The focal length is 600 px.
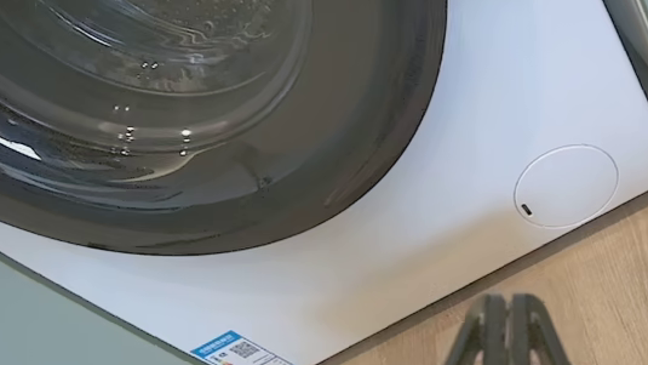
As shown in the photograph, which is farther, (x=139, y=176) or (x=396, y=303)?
(x=396, y=303)

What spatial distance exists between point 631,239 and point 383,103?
1.075 ft

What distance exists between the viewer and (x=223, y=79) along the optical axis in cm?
55.6

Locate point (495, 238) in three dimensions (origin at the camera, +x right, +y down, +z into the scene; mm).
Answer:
(185, 62, 642)

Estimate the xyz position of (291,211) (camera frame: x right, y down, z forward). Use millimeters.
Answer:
(-29, 27, 580)

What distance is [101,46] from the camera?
55.0 centimetres

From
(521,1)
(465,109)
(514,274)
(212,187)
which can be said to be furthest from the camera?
(514,274)

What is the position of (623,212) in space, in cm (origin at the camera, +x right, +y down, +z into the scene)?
(33.6, 3.4, 62.9)

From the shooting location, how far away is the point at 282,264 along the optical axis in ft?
2.22

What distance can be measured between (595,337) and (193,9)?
1.550ft

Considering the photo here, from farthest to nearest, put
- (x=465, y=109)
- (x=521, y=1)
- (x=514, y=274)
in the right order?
(x=514, y=274), (x=465, y=109), (x=521, y=1)

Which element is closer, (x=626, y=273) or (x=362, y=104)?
(x=362, y=104)

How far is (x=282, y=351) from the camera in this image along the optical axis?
2.557 ft

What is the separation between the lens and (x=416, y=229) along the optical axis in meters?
0.64

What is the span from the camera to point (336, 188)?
0.56 metres

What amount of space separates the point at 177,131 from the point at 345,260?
21.1 cm

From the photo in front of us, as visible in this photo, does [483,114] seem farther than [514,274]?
No

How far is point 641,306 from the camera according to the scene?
542 millimetres

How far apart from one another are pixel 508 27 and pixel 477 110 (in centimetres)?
8.4

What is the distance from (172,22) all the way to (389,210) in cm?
25.3

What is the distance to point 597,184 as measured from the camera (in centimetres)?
58.8

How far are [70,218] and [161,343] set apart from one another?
0.24 metres

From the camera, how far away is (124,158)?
599 mm
